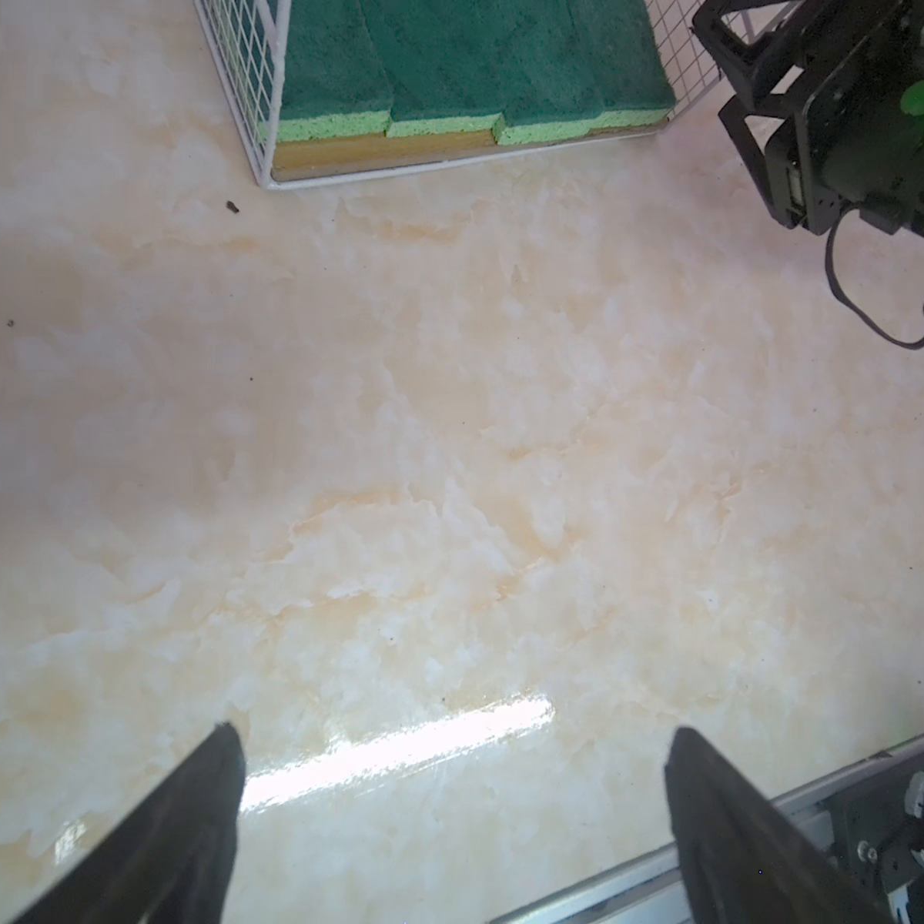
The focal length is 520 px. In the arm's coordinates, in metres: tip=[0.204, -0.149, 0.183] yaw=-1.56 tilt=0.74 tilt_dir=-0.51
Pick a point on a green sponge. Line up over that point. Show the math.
Green sponge: pixel (339, 91)
Spot straight below the gripper: (309, 624)
Error right in the picture: about -0.001 m
Error up in the picture: about 0.239 m
Picture right, in the arm's axes = (cos(yaw), sin(yaw)) = (cos(-1.56), sin(-1.56)) = (0.011, -1.000)
Picture up, in the arm's axes = (-sin(yaw), cos(yaw)) = (1.000, 0.011)
Move = error right * picture right + error up * picture up = -0.001 * (0.011, -1.000) + 0.239 * (1.000, 0.011) = (0.239, 0.004) m
Goal = tip + move = (0.204, -0.149) + (0.239, 0.004) = (0.443, -0.145) m
Length of the move = sqrt(0.239^2 + 0.004^2) = 0.239 m
Lined up to begin with (within 0.02 m)? 0.239 >= 0.02, so no
